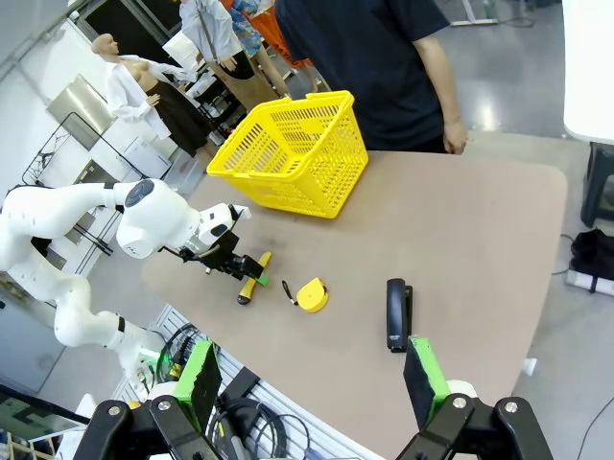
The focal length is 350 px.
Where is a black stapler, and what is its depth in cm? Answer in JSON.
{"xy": [398, 312], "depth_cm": 52.5}
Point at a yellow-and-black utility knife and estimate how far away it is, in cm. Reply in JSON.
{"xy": [251, 283], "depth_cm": 79.4}
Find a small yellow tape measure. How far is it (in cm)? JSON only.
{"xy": [311, 294], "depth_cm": 67.2}
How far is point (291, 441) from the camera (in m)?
0.679
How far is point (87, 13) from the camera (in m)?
3.092
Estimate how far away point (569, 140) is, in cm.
151.3
